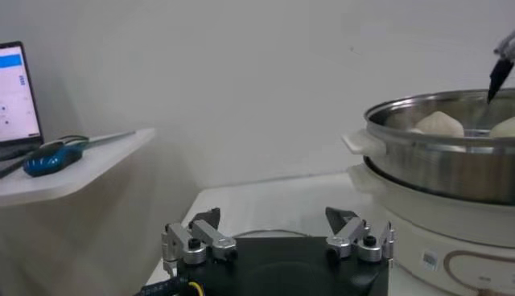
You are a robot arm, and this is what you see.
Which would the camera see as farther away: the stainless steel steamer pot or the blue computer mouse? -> The blue computer mouse
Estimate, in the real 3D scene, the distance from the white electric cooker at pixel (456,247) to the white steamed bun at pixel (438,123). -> 211 mm
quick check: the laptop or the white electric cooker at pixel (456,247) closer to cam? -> The white electric cooker
